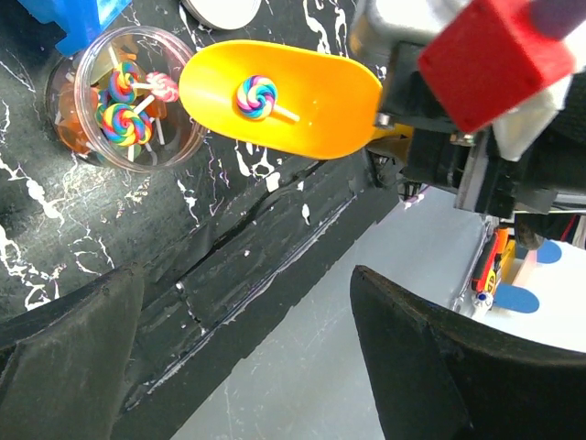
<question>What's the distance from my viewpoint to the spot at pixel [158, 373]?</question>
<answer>0.323 metres</answer>
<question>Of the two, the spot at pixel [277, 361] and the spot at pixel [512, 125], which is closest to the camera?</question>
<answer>the spot at pixel [512, 125]</answer>
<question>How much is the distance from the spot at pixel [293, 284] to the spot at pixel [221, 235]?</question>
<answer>0.116 metres</answer>
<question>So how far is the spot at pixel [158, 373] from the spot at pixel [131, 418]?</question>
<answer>0.040 metres</answer>
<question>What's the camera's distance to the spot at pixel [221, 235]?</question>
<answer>0.357 metres</answer>
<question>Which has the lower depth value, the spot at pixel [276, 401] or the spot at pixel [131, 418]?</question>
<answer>the spot at pixel [131, 418]</answer>
